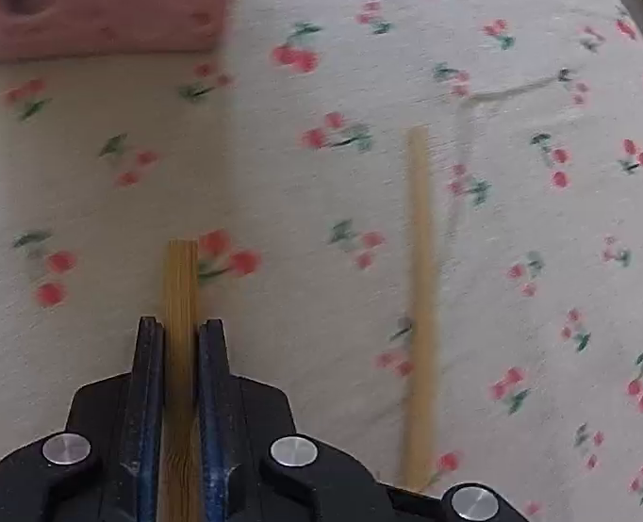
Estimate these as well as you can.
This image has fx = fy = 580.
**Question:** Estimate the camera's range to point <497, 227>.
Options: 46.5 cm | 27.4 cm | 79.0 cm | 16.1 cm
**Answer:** 16.1 cm

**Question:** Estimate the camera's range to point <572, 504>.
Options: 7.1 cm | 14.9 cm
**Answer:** 14.9 cm

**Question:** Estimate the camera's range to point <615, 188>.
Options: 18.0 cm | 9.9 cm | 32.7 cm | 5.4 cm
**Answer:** 18.0 cm

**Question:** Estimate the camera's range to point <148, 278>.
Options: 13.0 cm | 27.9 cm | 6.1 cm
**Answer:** 13.0 cm

